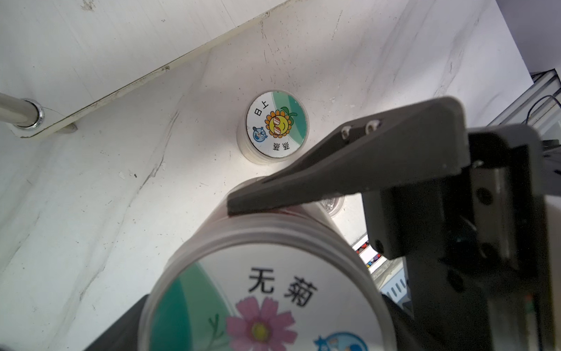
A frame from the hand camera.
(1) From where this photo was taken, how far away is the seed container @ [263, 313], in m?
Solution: Estimated at 0.069 meters.
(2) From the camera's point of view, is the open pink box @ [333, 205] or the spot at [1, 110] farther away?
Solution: I can't see the open pink box here.
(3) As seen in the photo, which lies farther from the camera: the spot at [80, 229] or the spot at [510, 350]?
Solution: Looks like the spot at [80, 229].
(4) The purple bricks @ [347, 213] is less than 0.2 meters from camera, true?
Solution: I'd need a view that shows the purple bricks, and this one doesn't.
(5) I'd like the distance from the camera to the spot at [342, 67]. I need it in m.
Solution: 0.409 meters from the camera.
